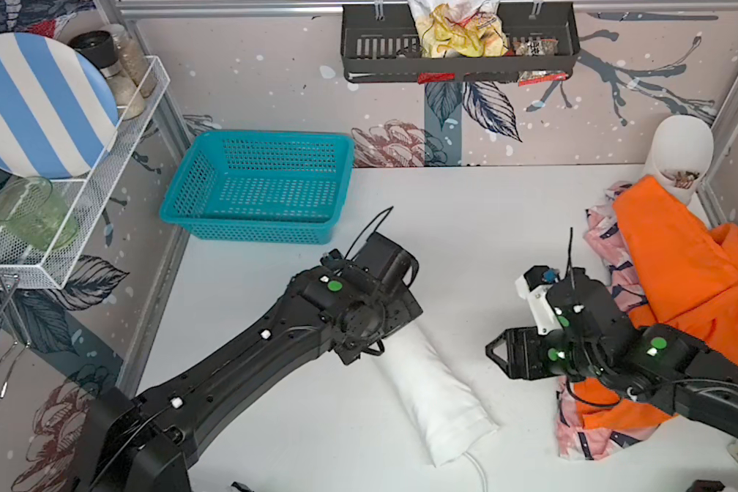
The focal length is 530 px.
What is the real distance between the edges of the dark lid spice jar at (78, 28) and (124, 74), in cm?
9.4
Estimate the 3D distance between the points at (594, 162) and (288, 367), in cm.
95.8
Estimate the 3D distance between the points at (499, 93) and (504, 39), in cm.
26.7
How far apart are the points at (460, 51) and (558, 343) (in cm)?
49.2
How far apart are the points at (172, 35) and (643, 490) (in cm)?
113.0
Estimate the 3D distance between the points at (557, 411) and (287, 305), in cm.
53.3
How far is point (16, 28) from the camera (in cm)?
76.3
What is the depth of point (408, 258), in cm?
66.6
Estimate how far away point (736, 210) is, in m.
1.165
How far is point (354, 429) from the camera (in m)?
0.867
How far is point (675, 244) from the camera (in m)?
1.000
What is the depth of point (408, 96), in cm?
116.0
